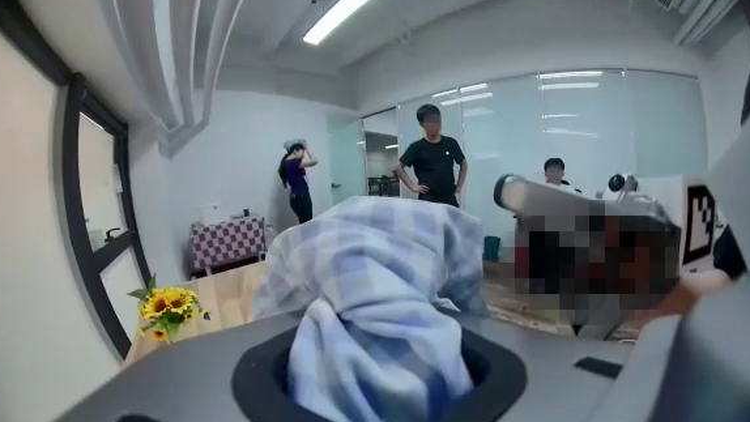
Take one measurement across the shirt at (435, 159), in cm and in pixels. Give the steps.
True size: about 50.4 cm
Endpoints: (417, 141), (454, 178)
Apparent size = sqrt((454 - 417)^2 + (178 - 141)^2) = 52 px
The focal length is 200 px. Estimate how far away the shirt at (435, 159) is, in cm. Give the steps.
Depth = focal length * true size / apparent size = 200 * 50.4 / 52 = 193.8 cm
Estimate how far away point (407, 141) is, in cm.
314.8
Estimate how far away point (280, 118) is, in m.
2.682
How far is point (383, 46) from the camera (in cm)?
282.9
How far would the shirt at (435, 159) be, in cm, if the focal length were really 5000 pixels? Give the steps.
Depth = focal length * true size / apparent size = 5000 * 50.4 / 52 = 4846.2 cm
